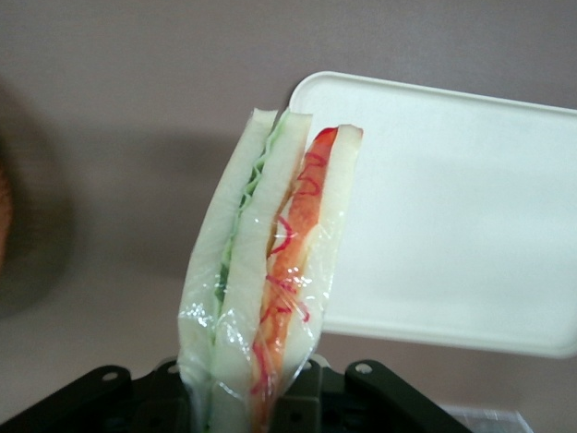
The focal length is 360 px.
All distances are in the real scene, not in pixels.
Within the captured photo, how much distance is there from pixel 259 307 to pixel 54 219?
1.122 feet

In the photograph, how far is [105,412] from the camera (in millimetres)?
99

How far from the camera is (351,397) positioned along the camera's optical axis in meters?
0.106

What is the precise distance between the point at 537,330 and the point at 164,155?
44.8 centimetres

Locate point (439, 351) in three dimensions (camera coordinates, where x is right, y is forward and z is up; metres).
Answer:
(0.176, 0.410, -0.157)

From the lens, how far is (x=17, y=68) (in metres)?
0.327

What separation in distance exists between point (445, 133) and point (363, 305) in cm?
19.6

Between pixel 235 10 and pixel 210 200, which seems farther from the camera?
pixel 210 200

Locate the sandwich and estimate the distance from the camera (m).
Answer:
(266,282), 0.124 m

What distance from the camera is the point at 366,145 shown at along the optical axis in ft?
1.119

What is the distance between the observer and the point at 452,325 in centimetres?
39.9

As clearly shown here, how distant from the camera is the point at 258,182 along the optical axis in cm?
14.7

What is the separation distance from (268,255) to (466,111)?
0.288 metres

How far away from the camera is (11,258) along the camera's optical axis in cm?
38.2

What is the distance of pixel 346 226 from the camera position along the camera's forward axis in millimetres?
365

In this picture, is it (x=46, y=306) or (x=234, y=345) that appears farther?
(x=46, y=306)

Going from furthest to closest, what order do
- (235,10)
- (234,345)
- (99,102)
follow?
(99,102) → (235,10) → (234,345)

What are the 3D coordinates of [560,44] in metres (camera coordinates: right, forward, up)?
(0.240, 0.314, 0.151)
